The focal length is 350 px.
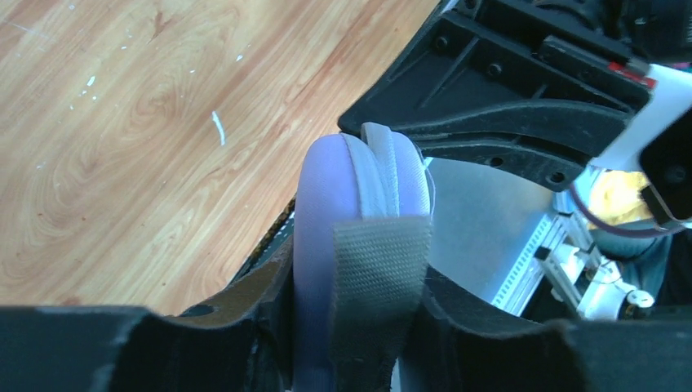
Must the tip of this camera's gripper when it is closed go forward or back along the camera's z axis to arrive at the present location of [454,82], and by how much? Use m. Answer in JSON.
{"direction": "forward", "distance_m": 0.019}

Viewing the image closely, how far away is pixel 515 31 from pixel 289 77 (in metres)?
0.26

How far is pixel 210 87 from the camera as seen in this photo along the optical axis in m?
0.34

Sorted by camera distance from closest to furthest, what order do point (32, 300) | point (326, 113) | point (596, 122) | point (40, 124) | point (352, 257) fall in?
1. point (352, 257)
2. point (596, 122)
3. point (40, 124)
4. point (32, 300)
5. point (326, 113)

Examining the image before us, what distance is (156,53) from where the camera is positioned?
30.7 centimetres

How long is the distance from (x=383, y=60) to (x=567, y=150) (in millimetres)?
308

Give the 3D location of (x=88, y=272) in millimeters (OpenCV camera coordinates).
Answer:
(-240, 66, 317)

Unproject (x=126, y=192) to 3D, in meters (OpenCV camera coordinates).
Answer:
(-0.206, -0.006, 0.318)

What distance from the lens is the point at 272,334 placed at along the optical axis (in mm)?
76

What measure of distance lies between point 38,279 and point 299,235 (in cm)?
32.6

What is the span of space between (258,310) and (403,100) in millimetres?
120

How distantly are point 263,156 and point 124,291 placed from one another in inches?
7.44

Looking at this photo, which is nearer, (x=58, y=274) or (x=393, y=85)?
(x=393, y=85)

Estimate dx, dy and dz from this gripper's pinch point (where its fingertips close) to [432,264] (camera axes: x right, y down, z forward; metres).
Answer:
(0.129, 0.086, 0.416)

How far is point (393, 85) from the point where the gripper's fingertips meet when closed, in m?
0.08

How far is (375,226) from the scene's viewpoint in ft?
0.28

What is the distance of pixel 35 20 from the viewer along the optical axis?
10.31 inches

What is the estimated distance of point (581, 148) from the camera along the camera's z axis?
0.16 metres

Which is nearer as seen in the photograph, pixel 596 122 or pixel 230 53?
pixel 596 122

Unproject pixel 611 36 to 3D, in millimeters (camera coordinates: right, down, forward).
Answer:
(147, -92, 197)

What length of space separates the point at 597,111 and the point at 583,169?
0.114ft

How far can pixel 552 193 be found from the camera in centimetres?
72.1

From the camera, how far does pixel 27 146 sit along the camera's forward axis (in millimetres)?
275

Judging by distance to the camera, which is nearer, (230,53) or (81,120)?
(81,120)

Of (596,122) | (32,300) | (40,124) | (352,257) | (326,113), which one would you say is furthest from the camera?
(326,113)

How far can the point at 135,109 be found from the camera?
0.31 m

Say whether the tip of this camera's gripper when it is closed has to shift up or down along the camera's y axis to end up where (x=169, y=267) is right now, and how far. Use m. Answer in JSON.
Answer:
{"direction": "down", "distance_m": 0.051}
